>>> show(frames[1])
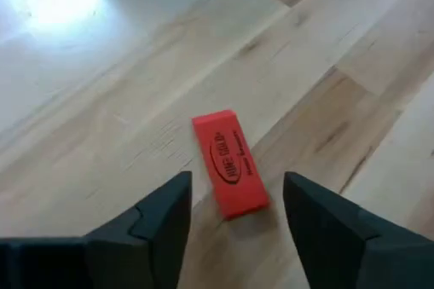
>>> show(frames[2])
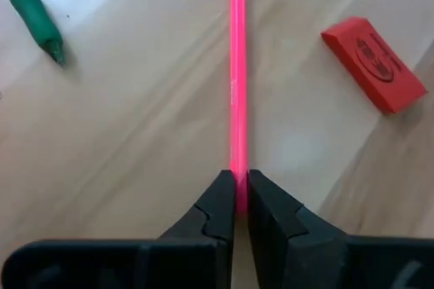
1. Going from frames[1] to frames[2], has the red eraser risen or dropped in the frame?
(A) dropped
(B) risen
B
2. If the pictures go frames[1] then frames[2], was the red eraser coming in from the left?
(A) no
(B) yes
B
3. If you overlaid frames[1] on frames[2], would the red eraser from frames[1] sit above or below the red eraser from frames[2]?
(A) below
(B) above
A
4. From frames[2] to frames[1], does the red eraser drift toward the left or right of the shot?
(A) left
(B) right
A
